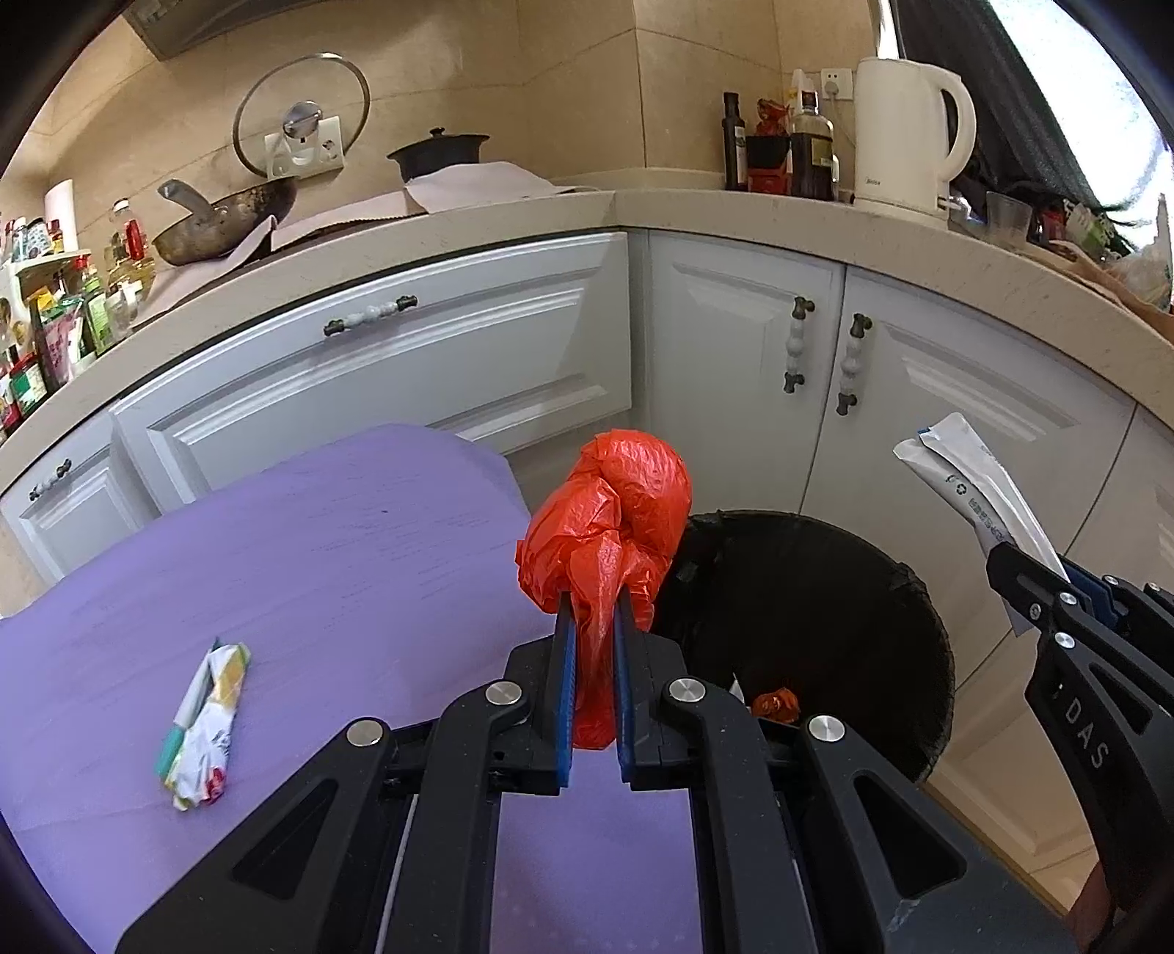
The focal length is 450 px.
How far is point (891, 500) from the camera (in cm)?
43.9
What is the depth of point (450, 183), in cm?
58.0
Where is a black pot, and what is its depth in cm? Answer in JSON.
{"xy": [442, 150], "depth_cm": 61.3}
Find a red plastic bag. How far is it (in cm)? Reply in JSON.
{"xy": [609, 531], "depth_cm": 12.2}
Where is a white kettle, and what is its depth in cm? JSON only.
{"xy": [886, 183], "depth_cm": 39.2}
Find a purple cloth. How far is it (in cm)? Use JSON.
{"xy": [360, 564], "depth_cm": 23.0}
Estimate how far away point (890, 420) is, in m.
0.41
